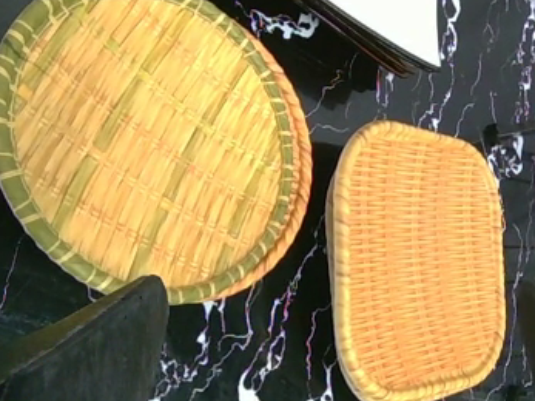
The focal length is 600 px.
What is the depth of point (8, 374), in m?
0.08
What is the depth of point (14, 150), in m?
0.26
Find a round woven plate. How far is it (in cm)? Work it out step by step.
Pixel: (147, 128)
Endpoints: (8, 32), (282, 252)
Size in the image = sqrt((282 - 8)**2 + (252 - 32)**2) = 351 px
Real size ~ 18.9 cm
Distance from the camera = focal length * real size / size in the image = 600 * 18.9 / 351 = 32.3 cm
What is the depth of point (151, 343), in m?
0.13
